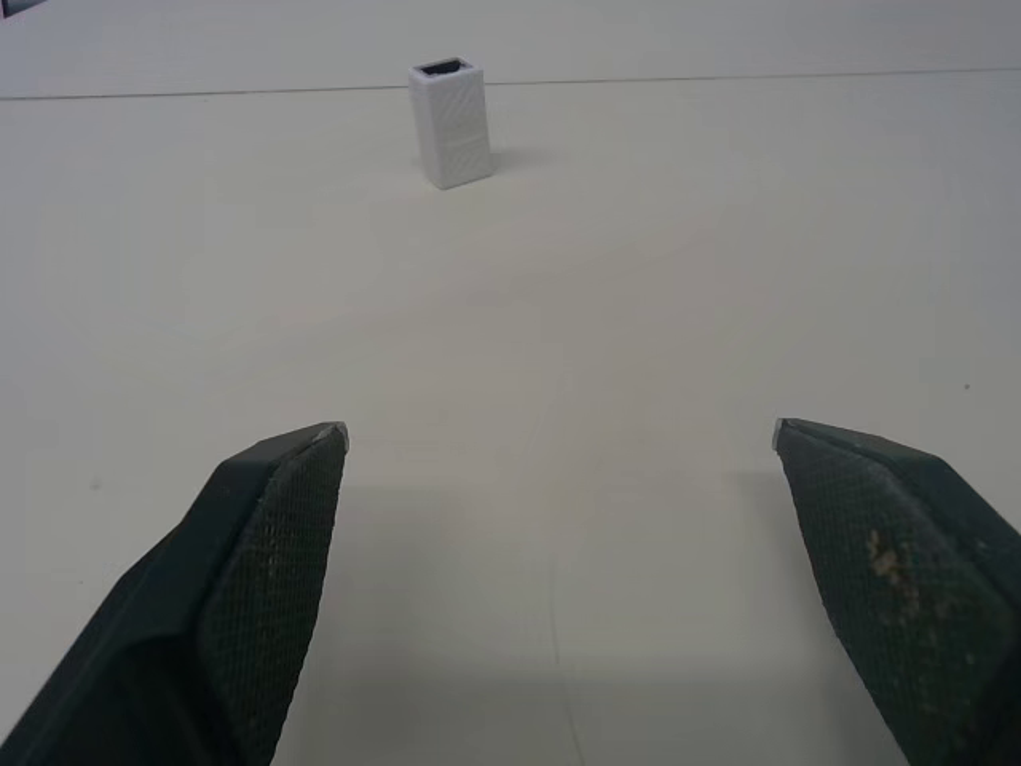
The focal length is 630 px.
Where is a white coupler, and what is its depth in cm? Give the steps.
Location: (447, 123)
Edge pixels: (442, 61), (462, 184)
Size in the image = sqrt((462 - 442)**2 + (184 - 61)**2) = 125 px
Physical size ~ 3.7 cm
Depth = focal length * physical size / size in the image = 630 * 3.7 / 125 = 18.6 cm
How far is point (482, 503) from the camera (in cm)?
11.3
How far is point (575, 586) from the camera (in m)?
0.103
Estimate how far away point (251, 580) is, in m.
0.065
